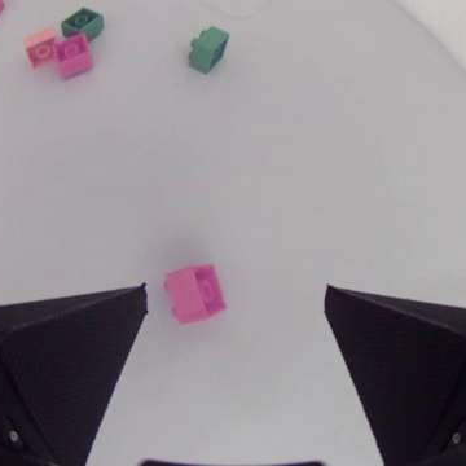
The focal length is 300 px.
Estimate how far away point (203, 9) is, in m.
0.270
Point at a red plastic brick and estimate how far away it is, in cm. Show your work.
Pixel: (193, 294)
Edges: (186, 267), (202, 320)
Span in the image = √((202 - 186)² + (320 - 267)²) = 55 px
Actual span ≈ 3.2 cm
Depth = focal length · actual span / span in the image = 300 · 3.2 / 55 = 17.5 cm
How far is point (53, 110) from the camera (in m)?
0.199
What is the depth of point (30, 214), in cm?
17.5
